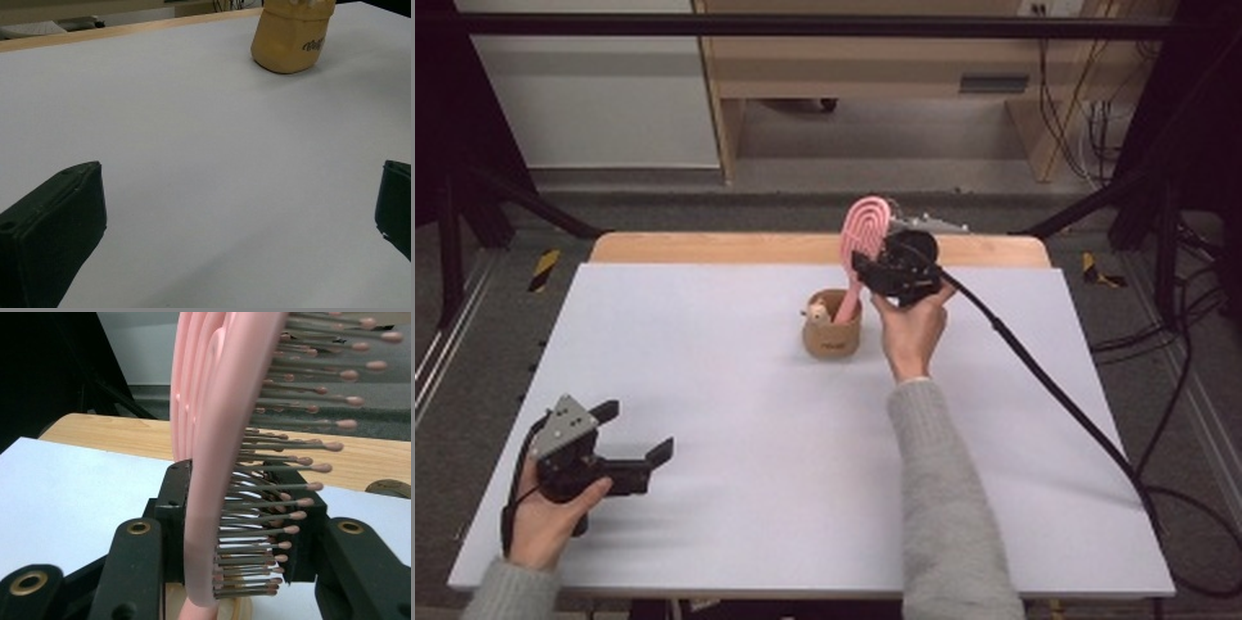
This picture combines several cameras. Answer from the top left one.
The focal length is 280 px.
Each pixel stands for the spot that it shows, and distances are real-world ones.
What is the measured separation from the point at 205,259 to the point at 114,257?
0.049 meters

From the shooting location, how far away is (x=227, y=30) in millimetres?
416

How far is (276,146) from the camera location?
0.737ft

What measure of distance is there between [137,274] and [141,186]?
0.194ft

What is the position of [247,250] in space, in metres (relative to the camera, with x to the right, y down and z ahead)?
(0.024, 0.055, 0.156)

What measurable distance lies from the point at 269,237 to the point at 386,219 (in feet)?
0.289

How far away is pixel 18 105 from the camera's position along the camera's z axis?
0.245m

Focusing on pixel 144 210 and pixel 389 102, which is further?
pixel 389 102

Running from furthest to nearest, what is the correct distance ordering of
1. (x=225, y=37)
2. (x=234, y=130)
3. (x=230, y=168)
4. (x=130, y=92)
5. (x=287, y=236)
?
(x=225, y=37) → (x=130, y=92) → (x=234, y=130) → (x=230, y=168) → (x=287, y=236)

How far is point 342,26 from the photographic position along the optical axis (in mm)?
466

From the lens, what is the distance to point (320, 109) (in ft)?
0.882

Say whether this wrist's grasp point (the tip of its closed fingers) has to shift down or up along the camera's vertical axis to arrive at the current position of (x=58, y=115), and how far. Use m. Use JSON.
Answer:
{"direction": "up", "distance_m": 0.040}

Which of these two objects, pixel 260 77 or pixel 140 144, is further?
pixel 260 77

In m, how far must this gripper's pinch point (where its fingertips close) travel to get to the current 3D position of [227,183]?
0.081

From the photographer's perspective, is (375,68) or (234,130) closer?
(234,130)

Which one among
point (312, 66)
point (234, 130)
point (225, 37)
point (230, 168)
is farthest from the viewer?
point (225, 37)

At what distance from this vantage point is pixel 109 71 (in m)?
0.301

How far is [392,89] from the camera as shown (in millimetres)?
310

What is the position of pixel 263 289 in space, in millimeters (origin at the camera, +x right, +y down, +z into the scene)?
(30, 69, 141)

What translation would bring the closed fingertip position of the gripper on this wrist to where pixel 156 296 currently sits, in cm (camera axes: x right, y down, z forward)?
(-3.6, 6.2, 2.3)

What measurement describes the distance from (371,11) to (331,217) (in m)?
0.544

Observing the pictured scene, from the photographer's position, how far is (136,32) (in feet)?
1.279

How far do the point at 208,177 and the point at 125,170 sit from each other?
59 millimetres

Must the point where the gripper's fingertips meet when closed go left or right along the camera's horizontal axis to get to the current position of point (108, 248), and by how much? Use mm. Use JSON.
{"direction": "left", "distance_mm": 65}

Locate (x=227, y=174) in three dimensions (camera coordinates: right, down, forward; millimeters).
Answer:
(16, 14, 199)

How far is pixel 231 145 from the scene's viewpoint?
0.729 feet

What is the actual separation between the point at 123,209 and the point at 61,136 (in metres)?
0.092
